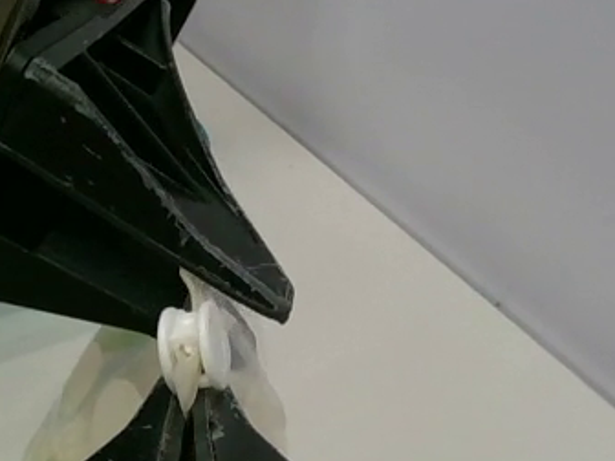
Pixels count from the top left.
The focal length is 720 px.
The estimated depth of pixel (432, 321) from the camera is 65.1 centimeters.
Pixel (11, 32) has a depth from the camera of 15.4 centimeters.
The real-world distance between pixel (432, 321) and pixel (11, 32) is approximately 54.1 centimeters.
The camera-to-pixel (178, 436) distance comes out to 10.3 centimeters.
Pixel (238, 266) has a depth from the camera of 17.0 centimeters.
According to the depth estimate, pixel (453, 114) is 70.4 centimeters from the camera.
